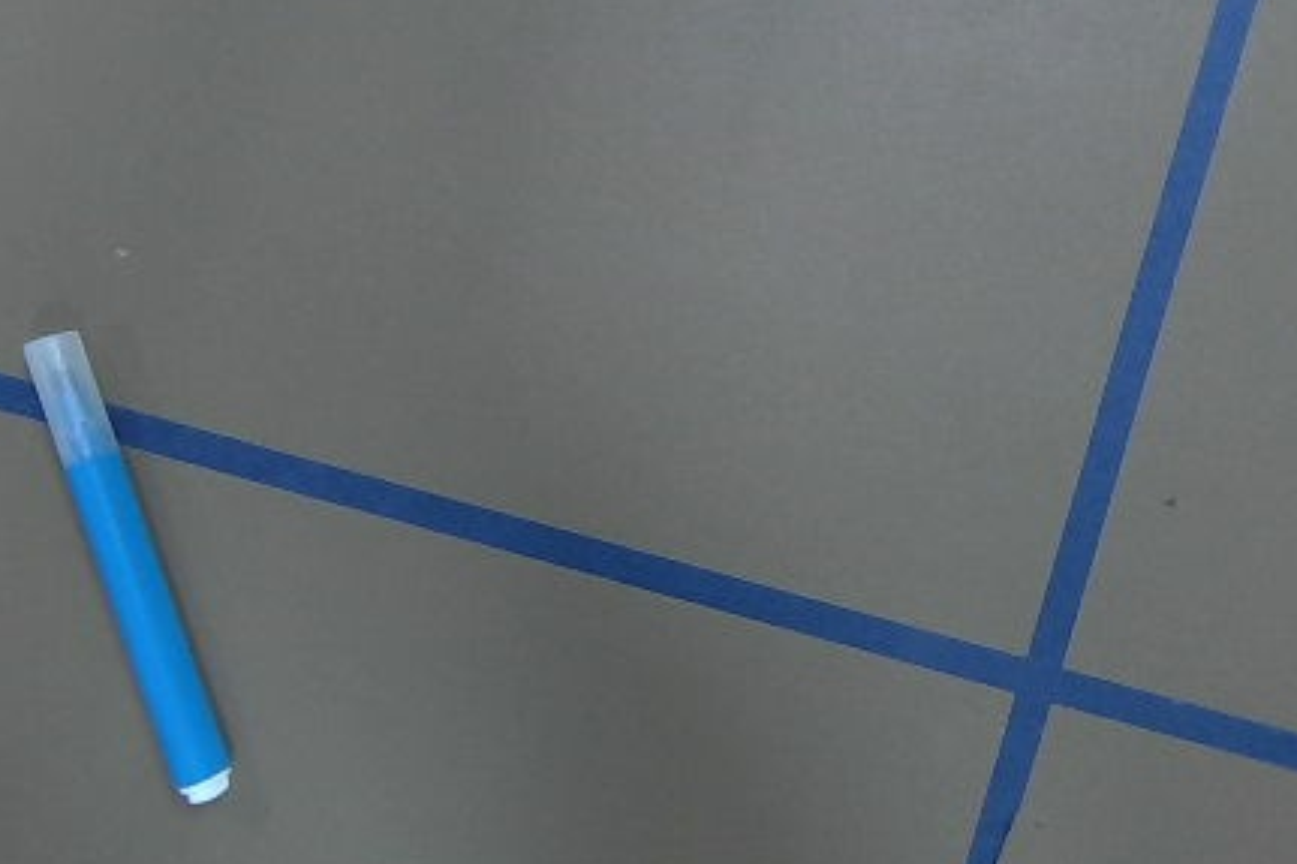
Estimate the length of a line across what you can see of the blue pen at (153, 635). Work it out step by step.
Actual span ~ 13.3 cm
Edge pixels: (47, 338), (212, 800)
Span in pixels = sqrt((212 - 47)**2 + (800 - 338)**2) = 491 px
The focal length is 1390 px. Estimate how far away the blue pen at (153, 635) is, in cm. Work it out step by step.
Distance from the camera = focal length * actual span / span in pixels = 1390 * 13.3 / 491 = 37.7 cm
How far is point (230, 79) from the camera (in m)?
0.39
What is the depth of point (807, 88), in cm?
38.2
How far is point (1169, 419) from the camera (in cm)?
38.2
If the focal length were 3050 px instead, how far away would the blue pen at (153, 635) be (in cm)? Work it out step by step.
Distance from the camera = focal length * actual span / span in pixels = 3050 * 13.3 / 491 = 82.6 cm
